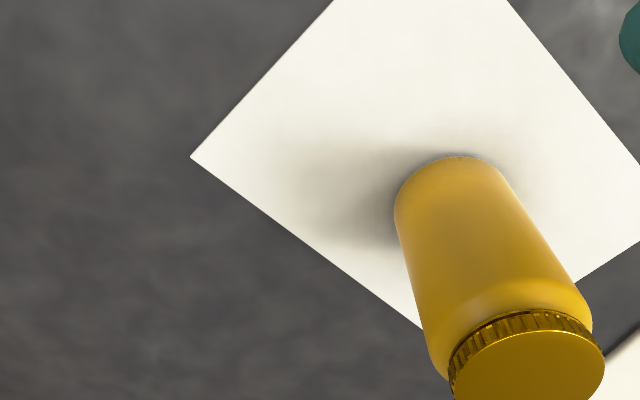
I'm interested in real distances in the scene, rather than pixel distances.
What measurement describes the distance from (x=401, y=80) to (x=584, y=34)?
131 mm

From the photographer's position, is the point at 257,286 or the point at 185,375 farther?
the point at 185,375

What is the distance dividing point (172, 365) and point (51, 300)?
134 millimetres

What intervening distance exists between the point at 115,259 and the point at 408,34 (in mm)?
309

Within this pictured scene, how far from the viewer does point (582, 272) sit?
482 mm

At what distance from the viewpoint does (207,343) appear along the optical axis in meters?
0.52

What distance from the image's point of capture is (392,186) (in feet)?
1.40

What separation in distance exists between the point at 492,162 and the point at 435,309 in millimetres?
160

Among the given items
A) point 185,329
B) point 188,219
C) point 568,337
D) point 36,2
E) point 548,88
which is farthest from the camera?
point 185,329

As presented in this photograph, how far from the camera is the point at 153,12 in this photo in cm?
35.2

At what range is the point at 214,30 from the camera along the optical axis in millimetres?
359

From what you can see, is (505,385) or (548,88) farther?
(548,88)

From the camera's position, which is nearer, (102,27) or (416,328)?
(102,27)

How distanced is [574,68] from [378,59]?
0.14 meters

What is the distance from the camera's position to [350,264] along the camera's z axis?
0.47m

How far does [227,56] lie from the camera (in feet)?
1.21

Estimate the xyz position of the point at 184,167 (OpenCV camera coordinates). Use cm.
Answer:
(-10.7, -2.6, 41.5)

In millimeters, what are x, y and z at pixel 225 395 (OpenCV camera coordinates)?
(-101, 210, 564)

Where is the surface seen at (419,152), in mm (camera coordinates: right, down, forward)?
(78, -37, 411)

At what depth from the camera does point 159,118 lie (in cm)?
39.2

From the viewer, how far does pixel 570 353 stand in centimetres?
27.4

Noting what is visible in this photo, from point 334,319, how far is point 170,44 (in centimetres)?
29.1

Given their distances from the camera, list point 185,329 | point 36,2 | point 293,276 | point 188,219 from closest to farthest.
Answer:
point 36,2
point 188,219
point 293,276
point 185,329
